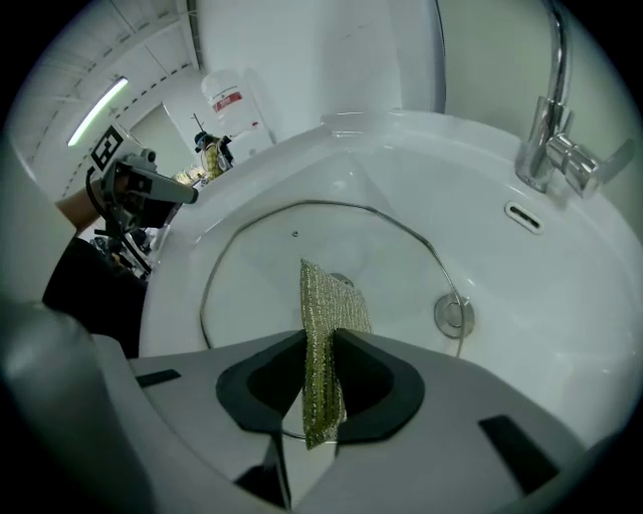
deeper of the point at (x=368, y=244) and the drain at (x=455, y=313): The point at (x=368, y=244).
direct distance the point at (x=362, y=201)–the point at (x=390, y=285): 17 cm.
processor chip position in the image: No processor chip in view.
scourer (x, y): (x=325, y=311)
